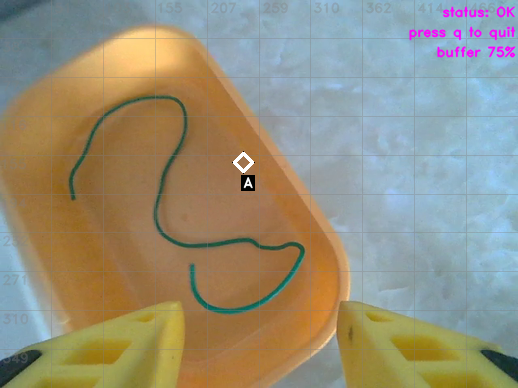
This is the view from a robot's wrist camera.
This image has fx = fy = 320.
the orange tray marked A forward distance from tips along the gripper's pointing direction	7.0 inches
